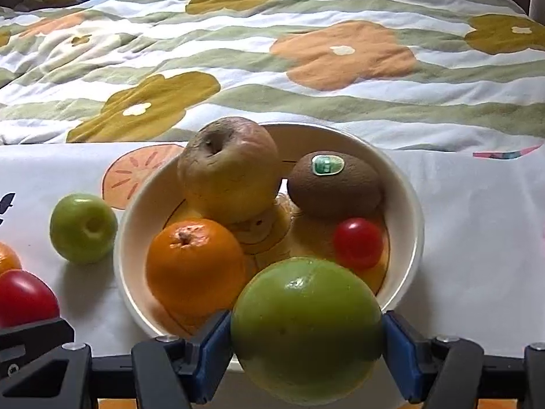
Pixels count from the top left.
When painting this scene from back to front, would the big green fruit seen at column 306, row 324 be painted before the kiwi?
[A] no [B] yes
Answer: A
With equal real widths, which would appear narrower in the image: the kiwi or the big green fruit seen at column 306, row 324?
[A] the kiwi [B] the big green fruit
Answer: A
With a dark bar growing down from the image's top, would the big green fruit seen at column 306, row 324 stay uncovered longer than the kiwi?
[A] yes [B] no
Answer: A
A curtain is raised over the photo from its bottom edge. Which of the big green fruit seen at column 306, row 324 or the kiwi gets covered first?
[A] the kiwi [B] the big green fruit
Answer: B
